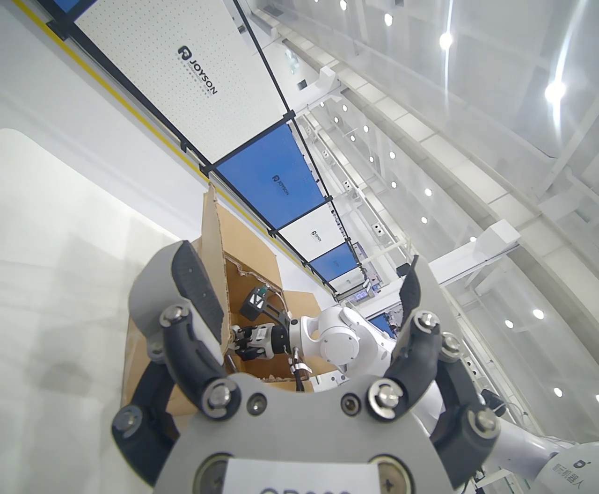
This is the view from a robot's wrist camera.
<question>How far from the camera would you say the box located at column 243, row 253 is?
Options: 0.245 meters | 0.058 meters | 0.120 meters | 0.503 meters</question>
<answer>0.503 meters</answer>
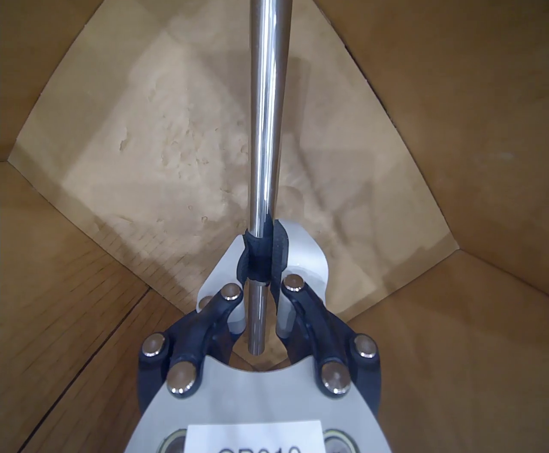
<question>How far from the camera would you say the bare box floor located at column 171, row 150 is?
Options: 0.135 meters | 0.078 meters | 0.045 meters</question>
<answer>0.135 meters</answer>
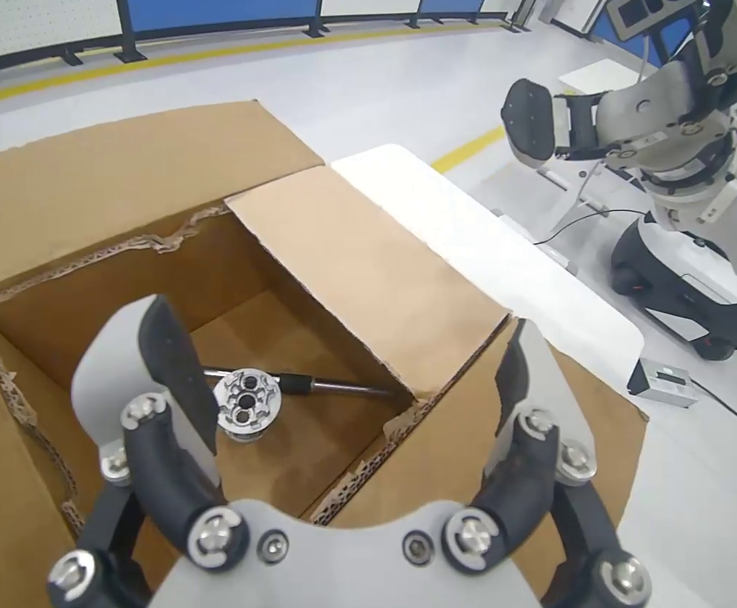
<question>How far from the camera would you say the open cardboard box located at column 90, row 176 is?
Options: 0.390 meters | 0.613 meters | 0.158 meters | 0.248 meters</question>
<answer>0.248 meters</answer>
